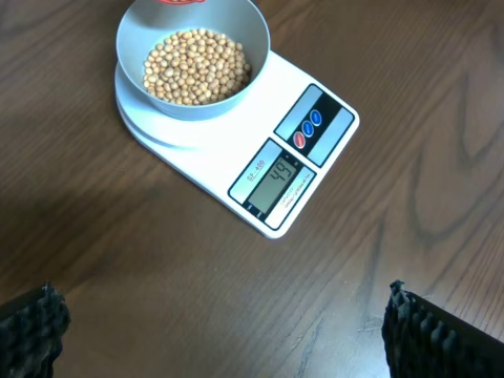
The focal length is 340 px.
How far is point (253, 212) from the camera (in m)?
0.297
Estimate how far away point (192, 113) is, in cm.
26.6
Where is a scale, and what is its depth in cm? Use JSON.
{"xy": [257, 153], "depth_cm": 30.9}
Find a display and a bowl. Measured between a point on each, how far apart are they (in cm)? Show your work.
Display: pixel (275, 182), depth ~ 30.6 cm
Bowl: pixel (154, 19), depth ~ 29.4 cm
Gap across the image ~ 17.6 cm
Depth gap = 30.6 - 29.4 = 1.2 cm
Distance = sqrt(gap across the image**2 + depth gap**2) = sqrt(17.6**2 + 1.2**2) = 17.6 cm
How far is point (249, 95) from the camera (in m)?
0.319
